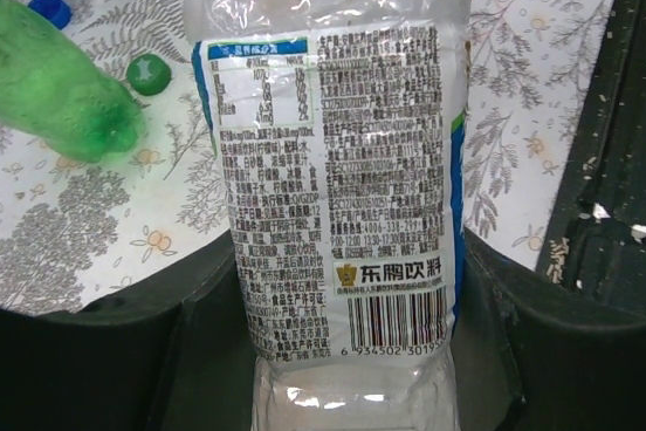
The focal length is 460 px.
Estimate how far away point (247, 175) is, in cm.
9.0
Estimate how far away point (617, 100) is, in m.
0.309
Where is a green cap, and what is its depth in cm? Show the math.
Location: (149, 74)
Endpoints: (134, 60), (163, 89)
Size in the image = √((163 − 134)² + (89 − 60)²) = 41 px
Physical size ≈ 3.0 cm
Distance = focal length × physical size / size in the image = 460 × 3.0 / 41 = 33.7 cm
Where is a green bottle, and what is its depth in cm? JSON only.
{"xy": [55, 96], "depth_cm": 24.9}
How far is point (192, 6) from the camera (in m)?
0.095
